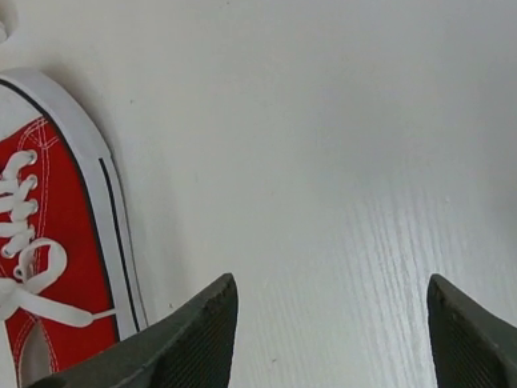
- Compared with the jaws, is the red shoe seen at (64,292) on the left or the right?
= left
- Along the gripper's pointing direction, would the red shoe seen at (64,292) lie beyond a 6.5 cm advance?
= Yes.
